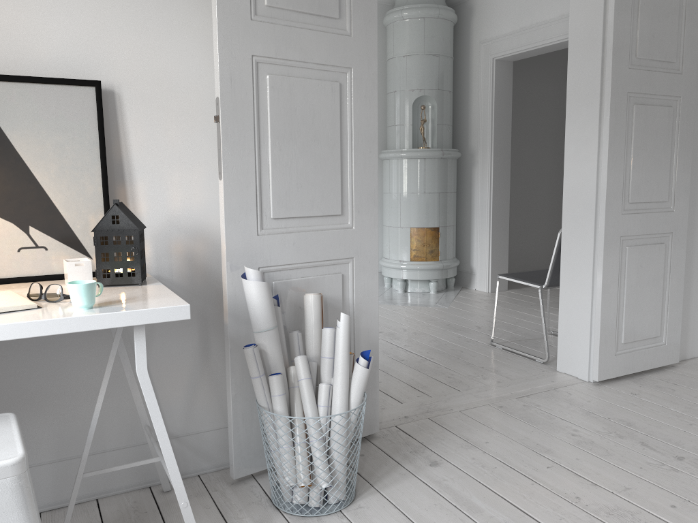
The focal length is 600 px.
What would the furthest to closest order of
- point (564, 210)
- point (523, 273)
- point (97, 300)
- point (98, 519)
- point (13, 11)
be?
point (523, 273) → point (564, 210) → point (98, 519) → point (13, 11) → point (97, 300)

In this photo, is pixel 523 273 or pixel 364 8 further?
pixel 523 273

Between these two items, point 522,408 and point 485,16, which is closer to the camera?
point 522,408

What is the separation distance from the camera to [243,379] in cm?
212

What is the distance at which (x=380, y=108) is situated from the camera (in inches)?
231

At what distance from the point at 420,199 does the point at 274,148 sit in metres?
3.54

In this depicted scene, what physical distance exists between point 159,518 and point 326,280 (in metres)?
0.98

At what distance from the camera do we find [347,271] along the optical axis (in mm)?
2359

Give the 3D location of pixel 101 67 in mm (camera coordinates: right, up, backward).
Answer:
(-794, 615, -1937)

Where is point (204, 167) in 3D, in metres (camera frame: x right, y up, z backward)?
(-0.51, 0.32, -2.13)

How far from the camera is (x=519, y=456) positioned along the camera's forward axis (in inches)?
92.4

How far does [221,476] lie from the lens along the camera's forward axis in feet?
7.26

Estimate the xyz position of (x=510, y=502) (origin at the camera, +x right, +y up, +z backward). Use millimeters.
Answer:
(541, -815, -2022)

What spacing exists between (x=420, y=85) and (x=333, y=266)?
11.7 ft

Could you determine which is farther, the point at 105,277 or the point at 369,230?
the point at 369,230

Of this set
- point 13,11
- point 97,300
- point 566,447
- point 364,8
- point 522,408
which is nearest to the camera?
point 97,300

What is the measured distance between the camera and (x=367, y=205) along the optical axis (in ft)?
7.80

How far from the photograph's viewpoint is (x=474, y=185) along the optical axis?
18.9 ft

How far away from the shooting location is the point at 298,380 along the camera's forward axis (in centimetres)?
205

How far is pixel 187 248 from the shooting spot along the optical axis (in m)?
2.13

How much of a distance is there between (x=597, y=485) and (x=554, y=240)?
17.6 feet

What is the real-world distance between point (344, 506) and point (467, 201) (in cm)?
429

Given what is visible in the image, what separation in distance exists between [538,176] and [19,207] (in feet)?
19.9
